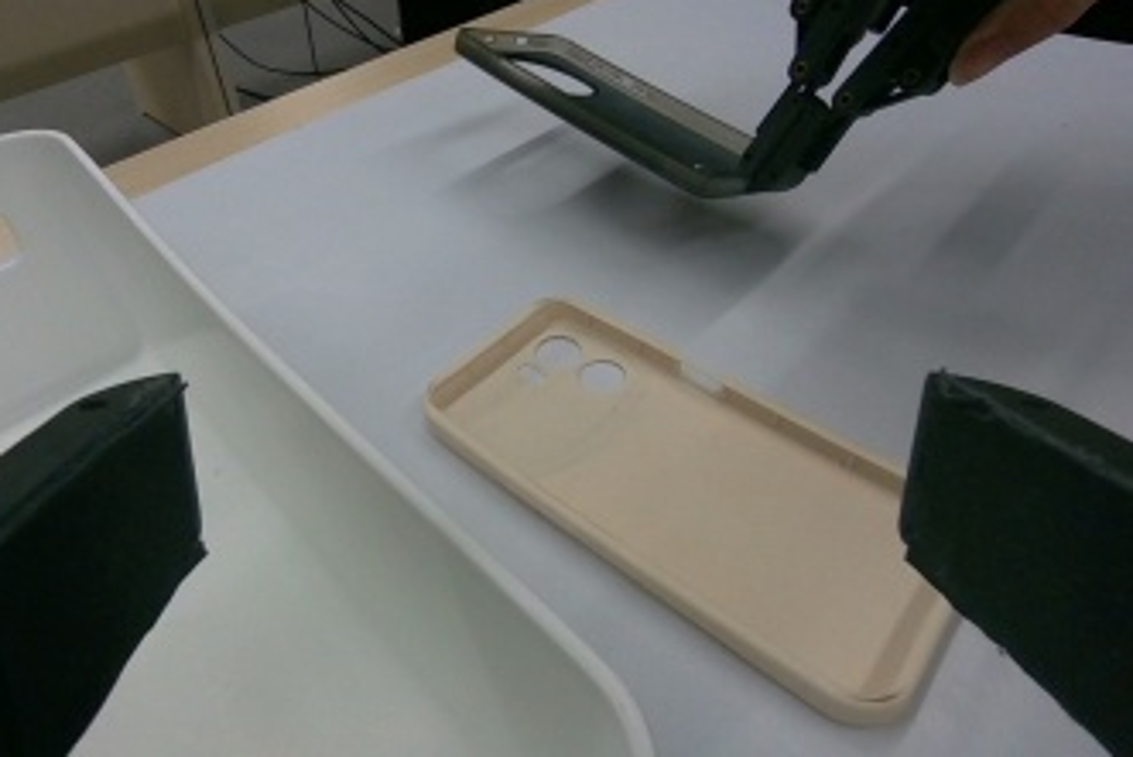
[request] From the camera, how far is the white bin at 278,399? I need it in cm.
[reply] 16.5 centimetres.
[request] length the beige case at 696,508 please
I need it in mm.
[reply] 170 millimetres.
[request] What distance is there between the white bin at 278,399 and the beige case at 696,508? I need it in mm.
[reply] 138 millimetres.
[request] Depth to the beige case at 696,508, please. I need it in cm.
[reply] 23.4 centimetres.
